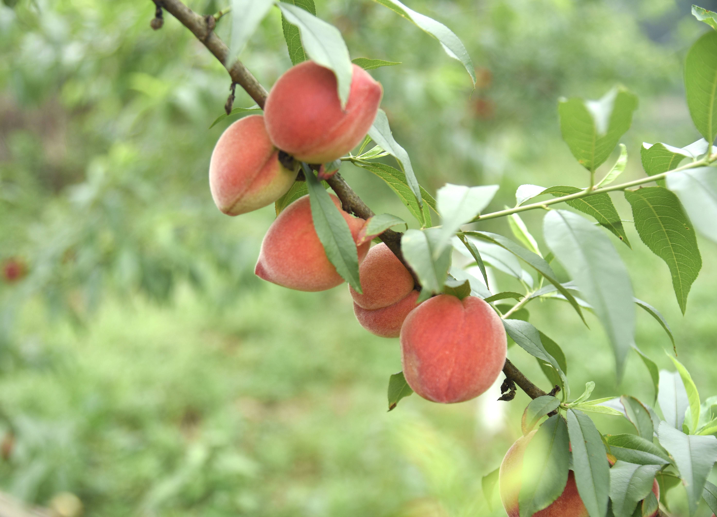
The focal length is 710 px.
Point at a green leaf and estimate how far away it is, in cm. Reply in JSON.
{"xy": [596, 275], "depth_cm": 36.7}
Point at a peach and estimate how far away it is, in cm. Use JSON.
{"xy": [320, 112], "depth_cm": 41.3}
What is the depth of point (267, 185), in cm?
46.3
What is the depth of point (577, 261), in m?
0.37
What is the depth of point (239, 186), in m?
0.46
